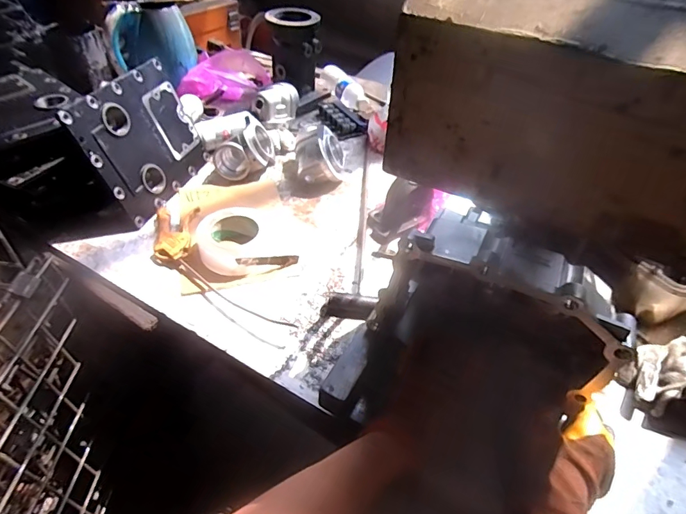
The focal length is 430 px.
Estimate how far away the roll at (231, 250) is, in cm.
71.0
